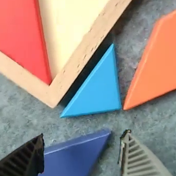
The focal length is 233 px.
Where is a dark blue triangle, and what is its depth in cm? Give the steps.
Pixel: (73, 162)
Endpoints: (56, 144), (94, 165)
Size in the image = √((94 − 56)² + (165 − 144)²) = 43 px
Actual size ≈ 2.5 cm
Depth = focal length × actual size / size in the image = 233 × 2.5 / 43 = 13.5 cm
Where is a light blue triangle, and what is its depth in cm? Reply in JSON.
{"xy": [98, 89], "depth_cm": 12.5}
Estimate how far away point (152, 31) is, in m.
0.118
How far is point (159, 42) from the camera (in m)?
0.114
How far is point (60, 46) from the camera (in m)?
0.128
